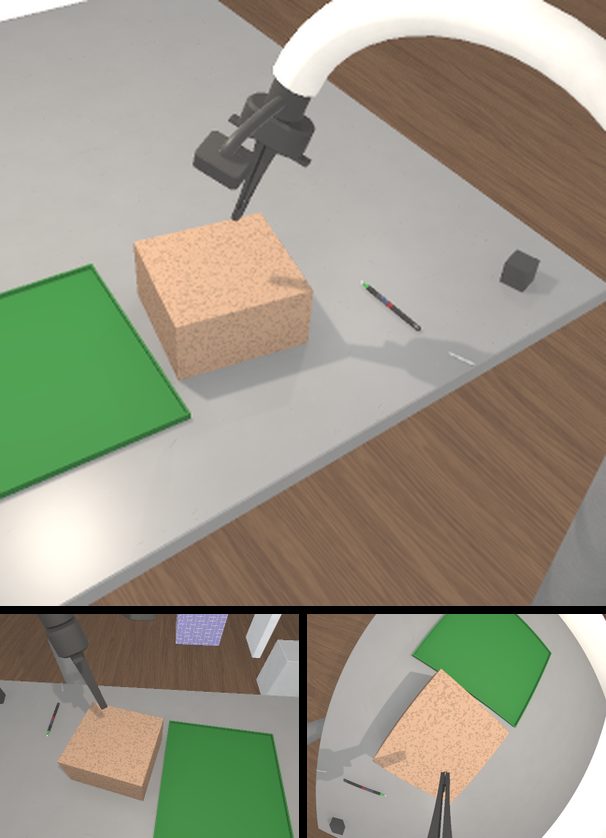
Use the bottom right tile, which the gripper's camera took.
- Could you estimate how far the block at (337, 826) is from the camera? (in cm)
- The camera is 26.3cm from the block at (337, 826).
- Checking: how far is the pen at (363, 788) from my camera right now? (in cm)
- Roughly 29.4cm.
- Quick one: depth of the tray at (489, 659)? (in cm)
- That's 32.2cm.
